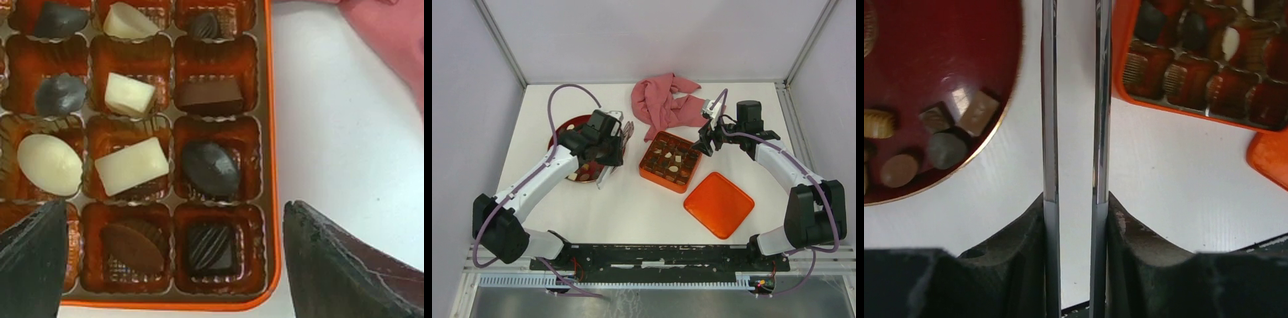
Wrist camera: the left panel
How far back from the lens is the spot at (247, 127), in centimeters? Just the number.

27.5

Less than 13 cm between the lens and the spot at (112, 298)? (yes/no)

no

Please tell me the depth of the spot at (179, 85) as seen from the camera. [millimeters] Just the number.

288

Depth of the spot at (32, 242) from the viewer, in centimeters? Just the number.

11.1

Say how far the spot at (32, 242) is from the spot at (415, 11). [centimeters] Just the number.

27.4

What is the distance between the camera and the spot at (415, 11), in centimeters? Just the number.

31.2

